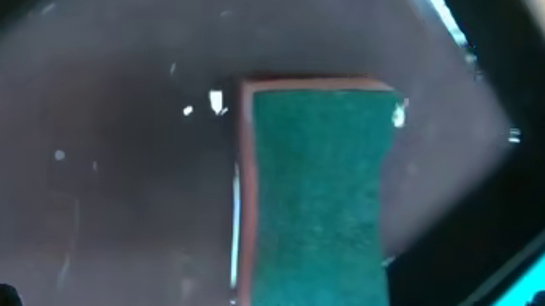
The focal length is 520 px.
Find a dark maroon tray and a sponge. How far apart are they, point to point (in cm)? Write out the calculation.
Dark maroon tray: pixel (81, 162), depth ≈ 19.0 cm
Sponge: pixel (316, 225), depth ≈ 18.6 cm
Gap in the image plane ≈ 8.9 cm
Depth gap = 19.0 − 18.6 = 0.4 cm
Distance = √(gap in the image plane² + depth gap²) = √(8.9² + 0.4²) = 8.9 cm
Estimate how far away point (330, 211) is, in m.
0.187
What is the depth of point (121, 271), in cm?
20.1
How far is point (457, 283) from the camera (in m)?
0.201
